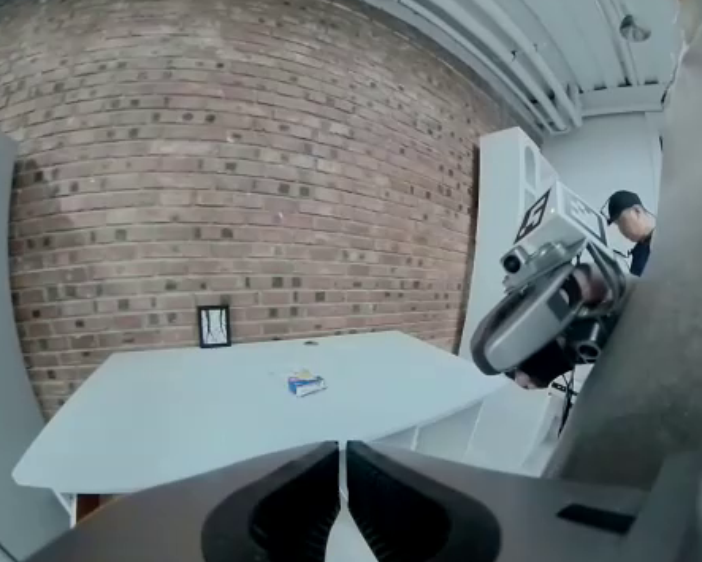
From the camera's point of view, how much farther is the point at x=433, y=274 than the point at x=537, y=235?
Around 1125 mm deeper.

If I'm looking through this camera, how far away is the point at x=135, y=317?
Estimated at 646 mm.

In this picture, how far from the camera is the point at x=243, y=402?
It's 459 mm away.

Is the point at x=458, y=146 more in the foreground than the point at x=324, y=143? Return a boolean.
false

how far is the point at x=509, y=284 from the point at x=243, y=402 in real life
Close to 539 mm.

